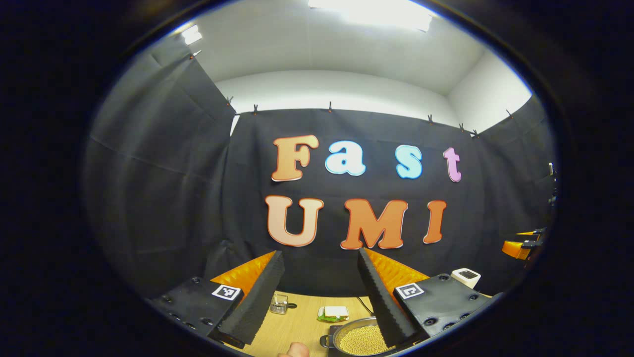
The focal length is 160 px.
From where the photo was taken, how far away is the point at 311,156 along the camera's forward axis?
0.745m

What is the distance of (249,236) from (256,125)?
2.245 feet

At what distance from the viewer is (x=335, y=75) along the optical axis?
4.922 ft

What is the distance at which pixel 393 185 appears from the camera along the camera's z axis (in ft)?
2.291

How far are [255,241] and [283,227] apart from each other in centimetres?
19.5

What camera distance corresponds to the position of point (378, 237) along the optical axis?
0.664m

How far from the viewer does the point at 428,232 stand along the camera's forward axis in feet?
2.089

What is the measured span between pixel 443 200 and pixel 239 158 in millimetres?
1151

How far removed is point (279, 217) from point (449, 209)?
92.9 cm

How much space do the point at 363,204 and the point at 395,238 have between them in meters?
0.263

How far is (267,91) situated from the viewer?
1.505m

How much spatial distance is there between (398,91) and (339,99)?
2.641 feet

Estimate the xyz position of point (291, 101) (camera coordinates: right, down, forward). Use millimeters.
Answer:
(-258, -925, 1459)

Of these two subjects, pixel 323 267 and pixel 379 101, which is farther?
pixel 379 101

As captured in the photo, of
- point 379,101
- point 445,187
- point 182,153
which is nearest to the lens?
point 182,153

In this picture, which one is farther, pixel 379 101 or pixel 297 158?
pixel 379 101

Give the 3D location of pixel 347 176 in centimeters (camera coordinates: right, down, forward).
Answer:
(14.7, -1.9, 72.0)

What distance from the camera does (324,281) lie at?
660 millimetres

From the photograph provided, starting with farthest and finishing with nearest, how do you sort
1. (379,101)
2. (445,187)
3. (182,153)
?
(379,101)
(445,187)
(182,153)

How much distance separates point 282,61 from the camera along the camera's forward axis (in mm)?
1395

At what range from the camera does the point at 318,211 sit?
0.709 metres

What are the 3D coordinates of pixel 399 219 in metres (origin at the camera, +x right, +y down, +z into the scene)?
(0.403, 0.216, 0.665)

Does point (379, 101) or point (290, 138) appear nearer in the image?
point (290, 138)
